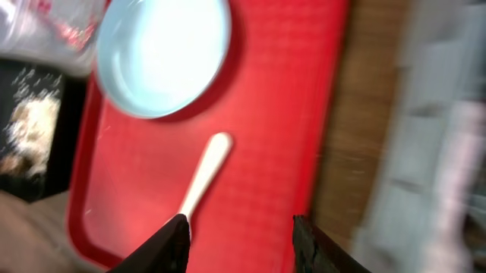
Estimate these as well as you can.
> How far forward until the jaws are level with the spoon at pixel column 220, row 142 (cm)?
Approx. 17.2cm.
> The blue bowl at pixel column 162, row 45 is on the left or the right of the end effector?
Left.
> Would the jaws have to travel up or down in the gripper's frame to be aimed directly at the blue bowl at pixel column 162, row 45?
Up.
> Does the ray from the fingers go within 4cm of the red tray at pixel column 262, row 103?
Yes.
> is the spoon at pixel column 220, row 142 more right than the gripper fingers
No.
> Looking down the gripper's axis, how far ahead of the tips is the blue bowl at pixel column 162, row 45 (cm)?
Approx. 25.2cm.
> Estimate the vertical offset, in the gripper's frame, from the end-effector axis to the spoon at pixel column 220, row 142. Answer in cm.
Down: 4.9cm.
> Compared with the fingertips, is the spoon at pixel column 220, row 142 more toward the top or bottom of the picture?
Top.
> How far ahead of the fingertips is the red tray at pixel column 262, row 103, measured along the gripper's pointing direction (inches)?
Approx. 7.3in.
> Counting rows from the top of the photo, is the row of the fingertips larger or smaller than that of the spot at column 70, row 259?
Smaller.
